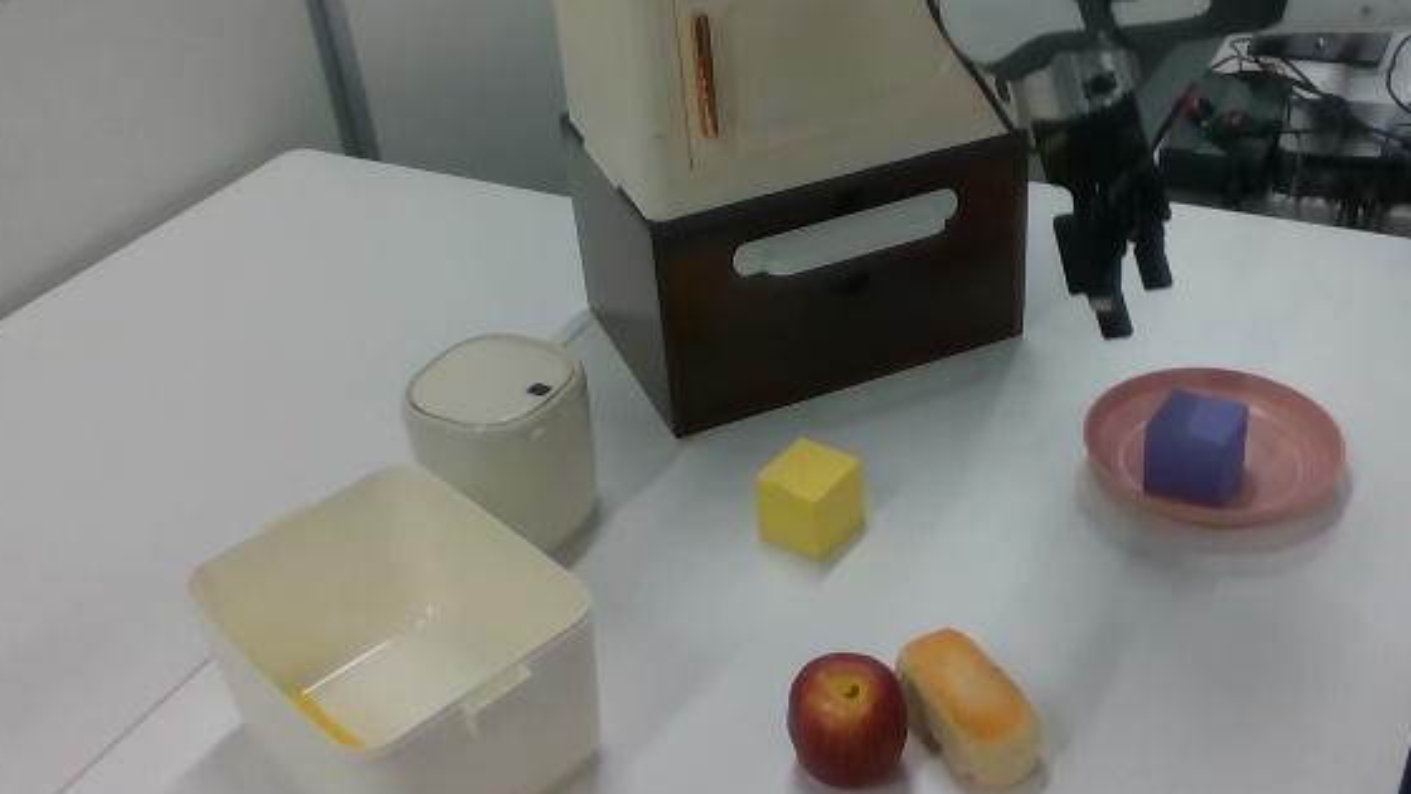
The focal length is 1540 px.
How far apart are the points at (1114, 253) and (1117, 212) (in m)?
0.03
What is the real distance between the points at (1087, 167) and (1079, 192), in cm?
2.0
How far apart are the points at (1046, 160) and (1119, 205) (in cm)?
6.1
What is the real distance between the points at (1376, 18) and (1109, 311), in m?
0.36
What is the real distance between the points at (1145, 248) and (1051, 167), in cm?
12.3
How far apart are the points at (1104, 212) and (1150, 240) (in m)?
0.10
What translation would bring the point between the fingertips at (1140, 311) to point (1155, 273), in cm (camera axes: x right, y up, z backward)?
1.9, 2.9, -2.8
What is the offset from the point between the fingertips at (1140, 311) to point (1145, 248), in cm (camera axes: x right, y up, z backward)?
1.0, 4.9, -2.4
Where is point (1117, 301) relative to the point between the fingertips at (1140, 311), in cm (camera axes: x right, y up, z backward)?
-3.0, 0.6, 5.0
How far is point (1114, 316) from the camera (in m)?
1.10
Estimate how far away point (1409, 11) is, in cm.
75.3
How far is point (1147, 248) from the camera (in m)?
1.17
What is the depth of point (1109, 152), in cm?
107.9
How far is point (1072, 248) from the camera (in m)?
1.08
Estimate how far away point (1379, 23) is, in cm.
78.0
